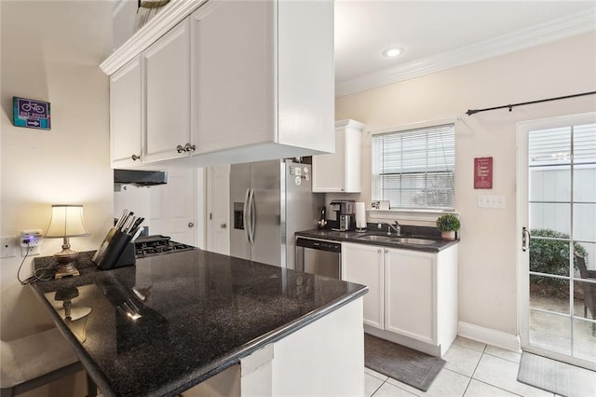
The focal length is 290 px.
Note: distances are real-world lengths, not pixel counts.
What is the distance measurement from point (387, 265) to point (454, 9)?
2097mm

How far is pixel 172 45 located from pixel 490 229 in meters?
2.89

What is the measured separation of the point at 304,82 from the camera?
116cm

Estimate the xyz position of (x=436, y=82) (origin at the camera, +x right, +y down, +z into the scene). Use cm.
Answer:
(141, -118, 299)

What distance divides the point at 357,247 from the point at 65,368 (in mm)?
2237

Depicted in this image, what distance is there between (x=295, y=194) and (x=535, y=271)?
2.33 metres

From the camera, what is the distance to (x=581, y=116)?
230 centimetres

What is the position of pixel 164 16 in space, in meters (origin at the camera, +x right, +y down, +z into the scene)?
(-0.64, -0.87, 1.40)

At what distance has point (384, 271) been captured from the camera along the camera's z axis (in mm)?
2680

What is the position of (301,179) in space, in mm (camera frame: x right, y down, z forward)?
(38, -221, 3404)

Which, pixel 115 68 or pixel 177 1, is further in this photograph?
pixel 115 68

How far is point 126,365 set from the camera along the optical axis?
73 centimetres

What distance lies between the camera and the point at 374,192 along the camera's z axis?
3.44m

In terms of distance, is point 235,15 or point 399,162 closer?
point 235,15

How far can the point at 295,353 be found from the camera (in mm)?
1043

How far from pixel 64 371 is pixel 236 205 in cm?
234

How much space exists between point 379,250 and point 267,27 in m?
2.16

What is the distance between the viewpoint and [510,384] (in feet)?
6.90

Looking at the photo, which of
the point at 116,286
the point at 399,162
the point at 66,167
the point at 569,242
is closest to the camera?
the point at 116,286

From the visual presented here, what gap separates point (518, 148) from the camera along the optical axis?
2555mm

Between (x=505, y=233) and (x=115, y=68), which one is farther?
(x=505, y=233)

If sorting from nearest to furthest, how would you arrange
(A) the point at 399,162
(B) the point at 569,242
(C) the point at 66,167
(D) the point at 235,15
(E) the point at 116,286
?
1. (D) the point at 235,15
2. (E) the point at 116,286
3. (C) the point at 66,167
4. (B) the point at 569,242
5. (A) the point at 399,162

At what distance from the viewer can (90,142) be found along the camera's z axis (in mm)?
1808
